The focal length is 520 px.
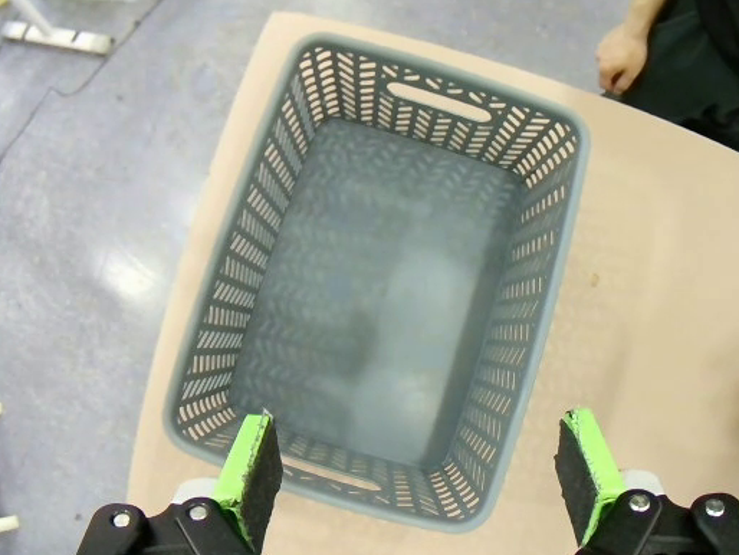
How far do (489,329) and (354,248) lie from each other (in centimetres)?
13.8

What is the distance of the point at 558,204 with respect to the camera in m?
0.358

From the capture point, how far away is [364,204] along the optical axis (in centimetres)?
45.8

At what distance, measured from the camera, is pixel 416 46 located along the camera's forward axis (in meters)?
0.480

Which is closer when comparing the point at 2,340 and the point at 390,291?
the point at 390,291

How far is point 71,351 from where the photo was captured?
51.40 inches

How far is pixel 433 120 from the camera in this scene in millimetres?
417

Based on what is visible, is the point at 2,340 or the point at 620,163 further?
the point at 2,340

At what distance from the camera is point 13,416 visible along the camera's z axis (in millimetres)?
1285

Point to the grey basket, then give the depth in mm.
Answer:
(541,239), 378 mm

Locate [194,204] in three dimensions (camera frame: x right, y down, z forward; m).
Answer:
(-0.472, -0.192, 1.344)

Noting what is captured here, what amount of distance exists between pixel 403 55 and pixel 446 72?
1.31 inches

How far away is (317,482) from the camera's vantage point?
332 mm

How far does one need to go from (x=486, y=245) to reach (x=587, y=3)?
1.433 metres

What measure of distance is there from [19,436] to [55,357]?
29.8 centimetres

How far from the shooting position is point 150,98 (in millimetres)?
1379

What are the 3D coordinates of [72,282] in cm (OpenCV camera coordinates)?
(-84.9, 2.0, 132.5)
